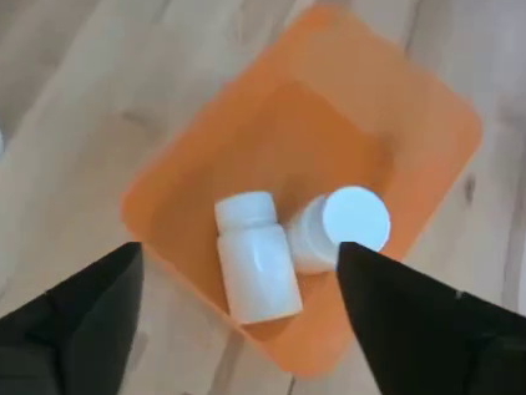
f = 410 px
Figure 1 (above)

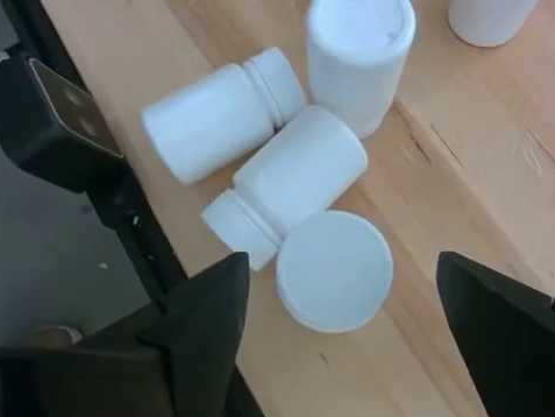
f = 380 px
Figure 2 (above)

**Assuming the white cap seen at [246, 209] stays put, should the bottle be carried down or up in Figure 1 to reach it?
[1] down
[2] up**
2

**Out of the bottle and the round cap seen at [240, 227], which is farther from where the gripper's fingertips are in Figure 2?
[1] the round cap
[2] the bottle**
2

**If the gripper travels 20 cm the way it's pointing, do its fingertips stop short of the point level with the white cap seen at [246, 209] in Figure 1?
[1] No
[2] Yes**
1

